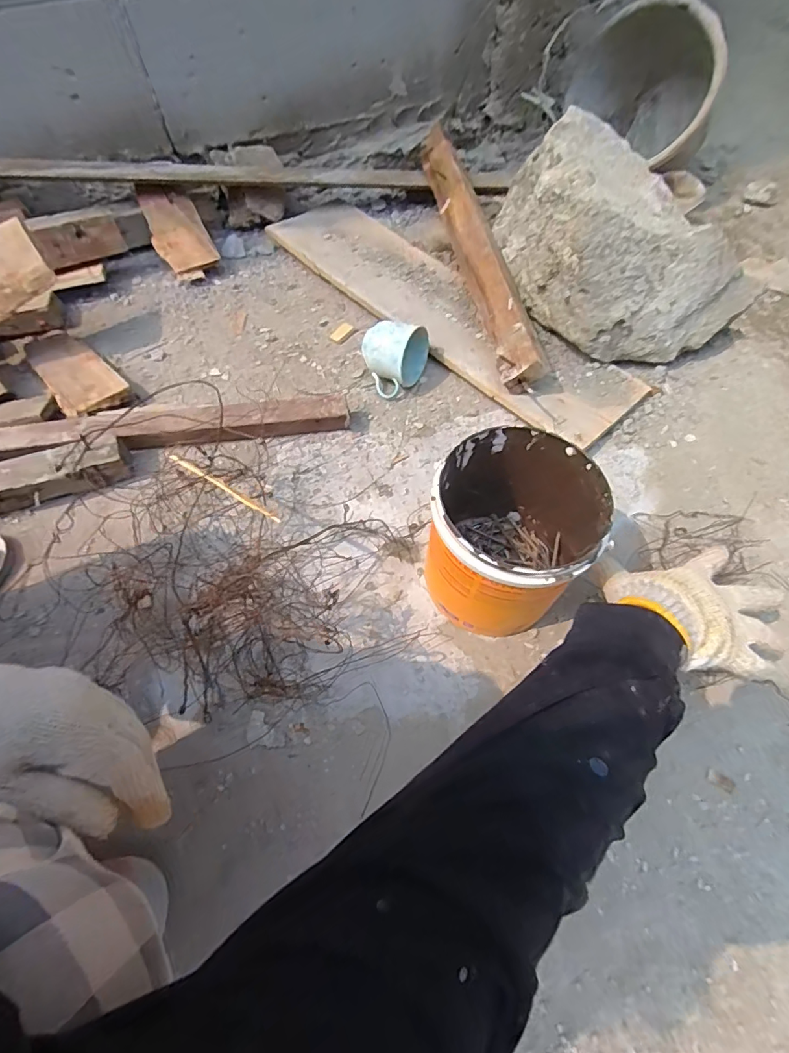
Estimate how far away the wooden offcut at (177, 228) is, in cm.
83.4
